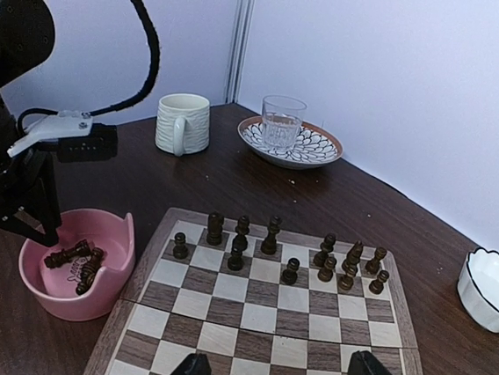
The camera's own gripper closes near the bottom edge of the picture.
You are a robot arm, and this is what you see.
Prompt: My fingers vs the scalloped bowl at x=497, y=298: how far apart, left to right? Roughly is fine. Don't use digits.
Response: thirty-three centimetres to the right

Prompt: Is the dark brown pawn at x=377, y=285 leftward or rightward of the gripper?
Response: right

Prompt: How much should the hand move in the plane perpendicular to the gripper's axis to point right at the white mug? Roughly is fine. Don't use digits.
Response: fifteen centimetres to the left, then five centimetres up

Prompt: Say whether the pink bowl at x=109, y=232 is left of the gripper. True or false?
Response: true

